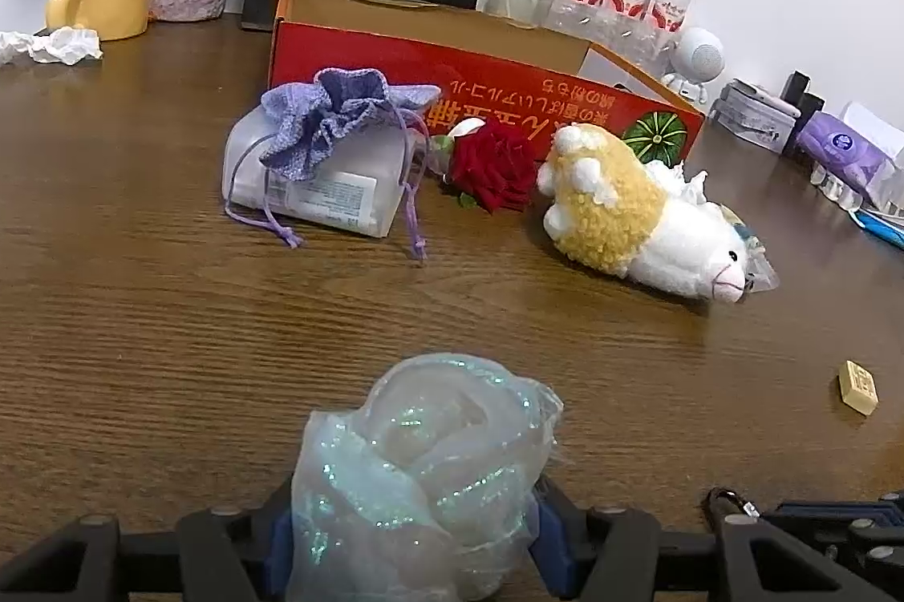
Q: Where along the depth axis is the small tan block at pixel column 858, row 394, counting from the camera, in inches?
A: About 10.9 inches.
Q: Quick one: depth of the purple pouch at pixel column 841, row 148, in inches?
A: About 25.5 inches.
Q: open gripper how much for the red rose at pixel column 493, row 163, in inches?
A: About 2.0 inches.
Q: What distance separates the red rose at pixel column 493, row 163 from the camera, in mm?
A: About 335 millimetres.
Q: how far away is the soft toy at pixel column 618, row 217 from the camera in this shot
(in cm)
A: About 28.3 centimetres.
